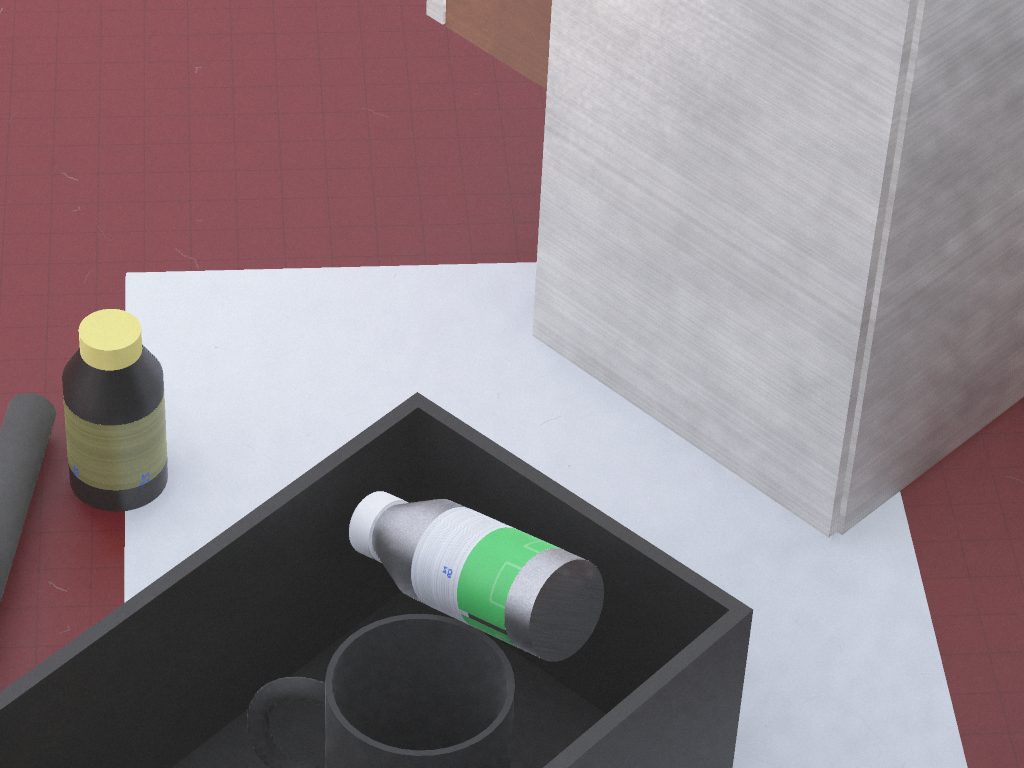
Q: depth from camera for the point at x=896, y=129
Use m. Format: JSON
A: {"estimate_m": 1.4}
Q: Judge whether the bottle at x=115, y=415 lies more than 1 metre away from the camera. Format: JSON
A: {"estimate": true}
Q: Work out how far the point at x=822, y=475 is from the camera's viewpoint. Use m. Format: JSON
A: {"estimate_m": 1.6}
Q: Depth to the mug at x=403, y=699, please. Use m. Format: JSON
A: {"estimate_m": 1.5}
